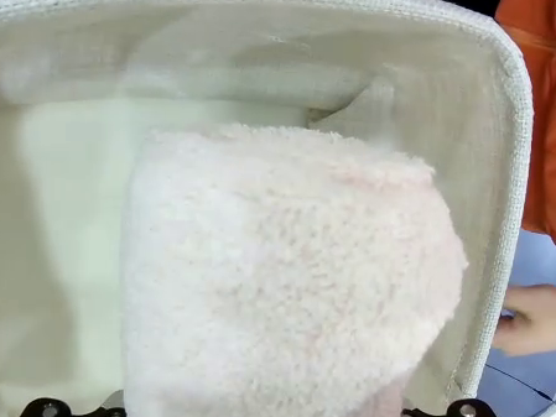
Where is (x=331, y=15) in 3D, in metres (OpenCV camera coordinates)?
(0.013, -0.047, 0.102)

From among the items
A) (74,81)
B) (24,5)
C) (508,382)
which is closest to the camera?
(24,5)

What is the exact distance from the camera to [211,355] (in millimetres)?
78

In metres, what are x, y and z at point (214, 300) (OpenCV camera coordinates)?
(-0.011, 0.016, 0.078)

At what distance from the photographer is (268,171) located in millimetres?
80

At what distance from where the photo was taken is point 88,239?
0.651 ft

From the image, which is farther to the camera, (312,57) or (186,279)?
(312,57)

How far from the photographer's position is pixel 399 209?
8.3cm

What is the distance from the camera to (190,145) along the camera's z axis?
0.08 m

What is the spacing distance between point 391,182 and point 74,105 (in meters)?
0.15

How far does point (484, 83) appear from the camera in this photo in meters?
0.13

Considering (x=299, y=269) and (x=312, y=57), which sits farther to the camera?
(x=312, y=57)

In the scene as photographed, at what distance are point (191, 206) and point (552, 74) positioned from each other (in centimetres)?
39.0

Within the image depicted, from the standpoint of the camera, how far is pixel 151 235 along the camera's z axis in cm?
8.1

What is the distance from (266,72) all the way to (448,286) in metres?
0.12

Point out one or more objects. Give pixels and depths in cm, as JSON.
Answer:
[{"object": "pink towel", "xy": [284, 316], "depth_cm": 7.8}]

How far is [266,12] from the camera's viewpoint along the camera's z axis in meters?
0.10

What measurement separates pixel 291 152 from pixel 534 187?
1.301 feet
